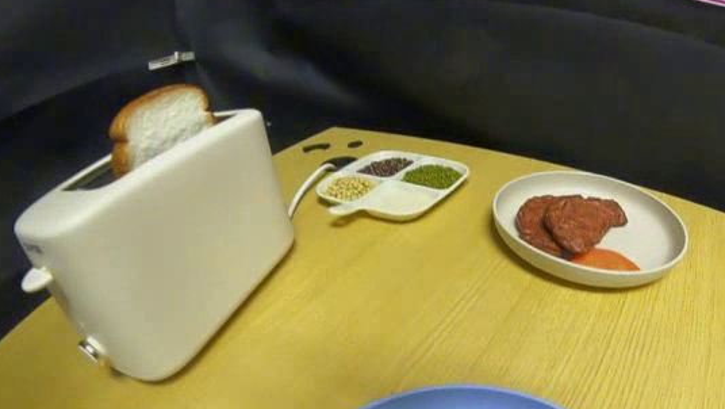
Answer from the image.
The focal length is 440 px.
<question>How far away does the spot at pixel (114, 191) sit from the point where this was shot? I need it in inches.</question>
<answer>Roughly 9.9 inches.</answer>
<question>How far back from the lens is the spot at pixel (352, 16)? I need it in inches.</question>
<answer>Roughly 28.3 inches.</answer>
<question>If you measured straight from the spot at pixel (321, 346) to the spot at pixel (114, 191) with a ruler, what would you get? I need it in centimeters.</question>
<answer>Roughly 19.7 centimeters.</answer>
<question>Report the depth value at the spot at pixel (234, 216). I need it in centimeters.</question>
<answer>Roughly 35.0 centimeters.</answer>
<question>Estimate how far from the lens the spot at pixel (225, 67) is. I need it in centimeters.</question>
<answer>Roughly 89.0 centimeters.</answer>
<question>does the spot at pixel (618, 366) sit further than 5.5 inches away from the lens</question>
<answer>Yes.</answer>
